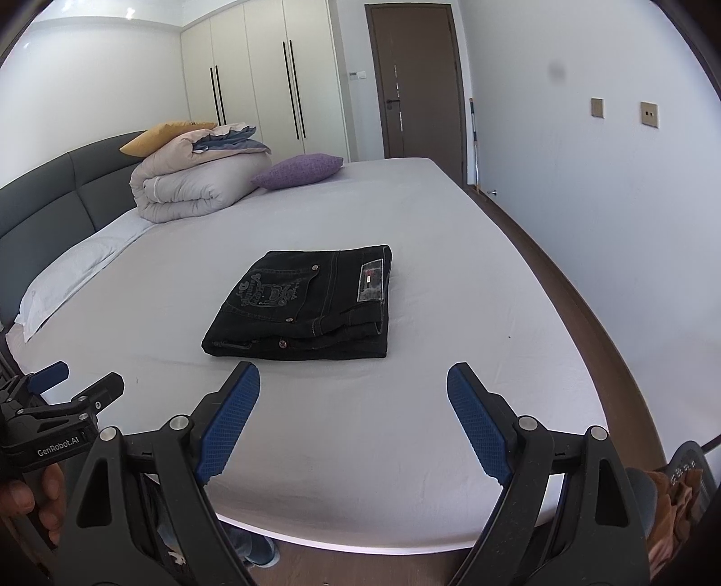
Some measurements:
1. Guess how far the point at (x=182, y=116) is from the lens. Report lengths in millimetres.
Its depth is about 2265 millimetres.
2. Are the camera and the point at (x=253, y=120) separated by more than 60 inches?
yes
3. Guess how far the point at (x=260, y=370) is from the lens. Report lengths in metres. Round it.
0.34 metres from the camera.
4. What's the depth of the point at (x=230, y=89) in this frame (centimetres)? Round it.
Somewhere near 218 centimetres.
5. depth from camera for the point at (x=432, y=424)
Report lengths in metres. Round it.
About 0.25 metres.
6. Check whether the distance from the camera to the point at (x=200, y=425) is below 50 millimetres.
no
